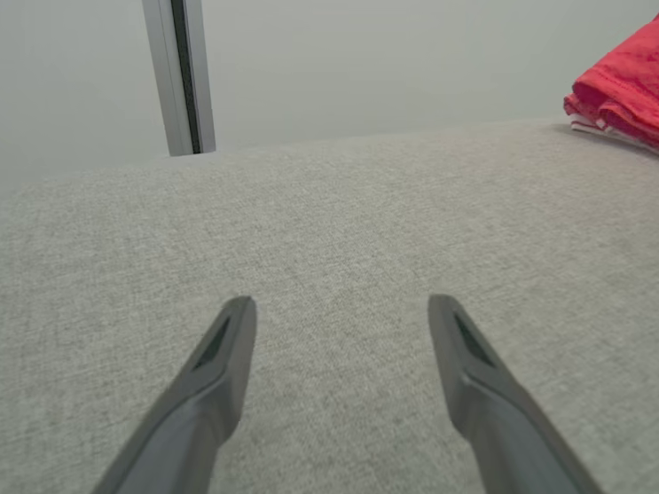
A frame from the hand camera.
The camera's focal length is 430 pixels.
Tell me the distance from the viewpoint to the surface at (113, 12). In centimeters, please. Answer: ~51.1 cm
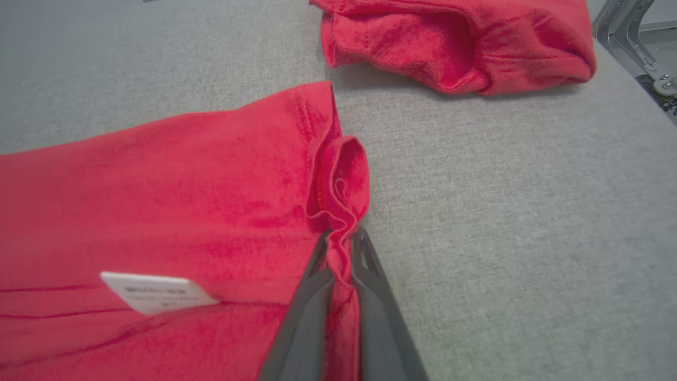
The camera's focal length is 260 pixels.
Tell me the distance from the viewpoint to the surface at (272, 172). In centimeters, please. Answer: ~11.9 cm
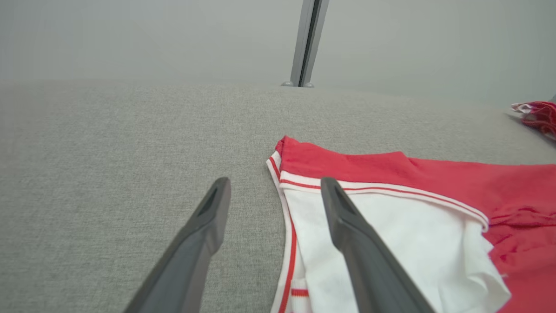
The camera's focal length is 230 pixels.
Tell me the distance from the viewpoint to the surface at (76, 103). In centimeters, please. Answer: ~27.5 cm
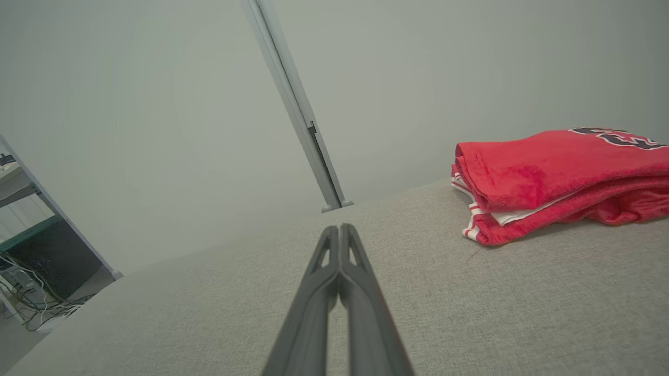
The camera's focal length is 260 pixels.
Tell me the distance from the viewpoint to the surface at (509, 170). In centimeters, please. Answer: ~28.3 cm
